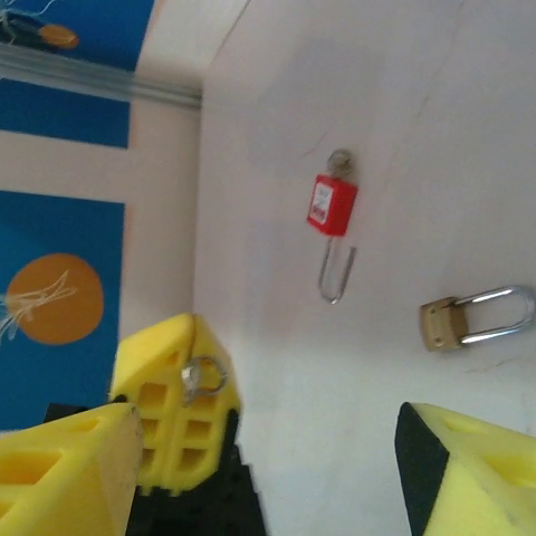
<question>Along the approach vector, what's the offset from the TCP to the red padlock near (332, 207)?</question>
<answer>28.0 cm</answer>
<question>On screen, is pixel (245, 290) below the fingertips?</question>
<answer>No</answer>
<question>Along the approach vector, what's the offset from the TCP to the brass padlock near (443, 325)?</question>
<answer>14.6 cm</answer>
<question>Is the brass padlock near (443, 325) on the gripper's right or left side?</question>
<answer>Right</answer>
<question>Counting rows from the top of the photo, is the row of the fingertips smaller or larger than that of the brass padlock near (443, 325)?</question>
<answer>Larger</answer>
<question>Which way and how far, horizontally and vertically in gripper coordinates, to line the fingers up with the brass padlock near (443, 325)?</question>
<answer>Right by 10.2 cm; down by 7.3 cm</answer>
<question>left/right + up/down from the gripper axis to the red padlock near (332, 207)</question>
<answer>Right by 5.2 cm; down by 4.7 cm</answer>
